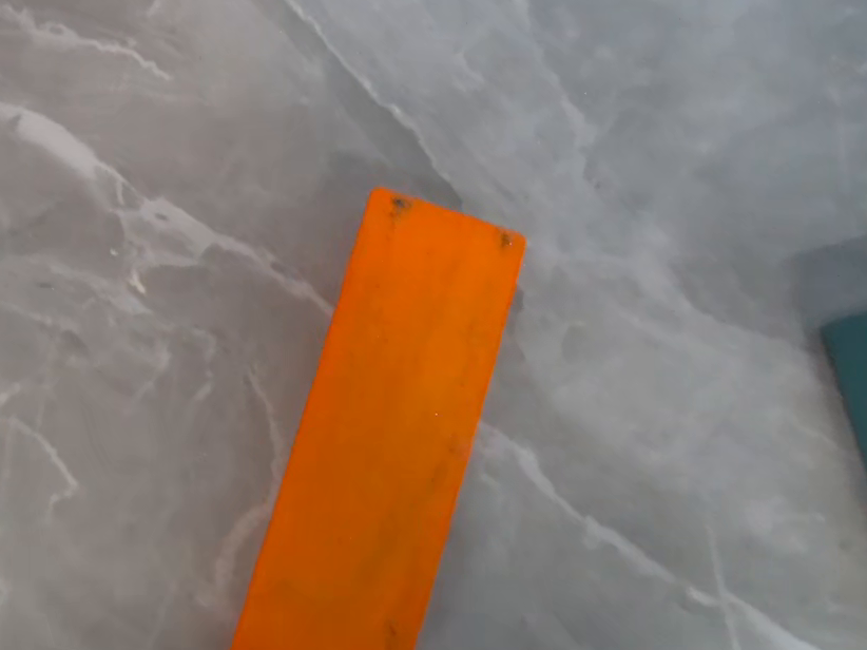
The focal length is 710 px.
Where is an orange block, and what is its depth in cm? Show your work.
Location: (324, 643)
Endpoints: (288, 462), (451, 512)
Apparent size = sqrt((451 - 288)^2 + (512 - 462)^2) = 170 px
Physical size ≈ 2.8 cm
Depth = focal length * physical size / apparent size = 710 * 2.8 / 170 = 11.7 cm
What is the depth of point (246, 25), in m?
0.144
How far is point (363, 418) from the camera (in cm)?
12.0
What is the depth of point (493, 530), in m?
0.132
